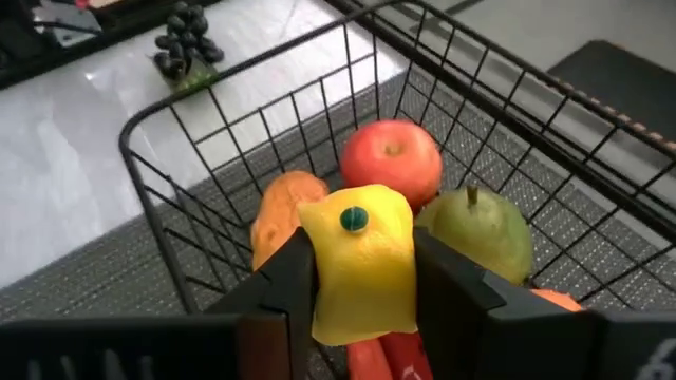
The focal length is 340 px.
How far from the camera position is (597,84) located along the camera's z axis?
4.810 ft

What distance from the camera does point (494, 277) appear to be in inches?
2.76

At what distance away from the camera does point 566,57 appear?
5.174ft

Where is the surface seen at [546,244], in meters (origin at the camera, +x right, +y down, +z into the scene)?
(0.172, 0.047, 0.271)

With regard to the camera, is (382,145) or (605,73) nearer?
(382,145)

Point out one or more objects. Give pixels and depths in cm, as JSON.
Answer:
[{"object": "yellow lemon", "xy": [359, 254], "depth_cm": 8.9}, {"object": "red fruit", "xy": [392, 158], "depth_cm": 24.4}, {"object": "orange fruit", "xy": [283, 207], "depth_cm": 24.2}, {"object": "green pear", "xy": [481, 233], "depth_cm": 18.9}]

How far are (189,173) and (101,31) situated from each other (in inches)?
10.93

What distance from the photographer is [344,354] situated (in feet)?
0.771

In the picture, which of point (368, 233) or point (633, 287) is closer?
point (368, 233)

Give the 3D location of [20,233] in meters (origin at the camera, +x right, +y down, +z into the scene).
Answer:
(-0.282, 0.043, 0.304)

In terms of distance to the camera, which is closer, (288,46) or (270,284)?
(270,284)

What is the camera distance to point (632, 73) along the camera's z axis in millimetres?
1492

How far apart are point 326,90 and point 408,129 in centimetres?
15.9

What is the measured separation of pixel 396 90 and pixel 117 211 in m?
0.307

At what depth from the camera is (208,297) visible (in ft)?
0.862

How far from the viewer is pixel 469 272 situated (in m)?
0.072

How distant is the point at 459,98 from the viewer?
363 millimetres

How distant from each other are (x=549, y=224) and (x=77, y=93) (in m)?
0.525
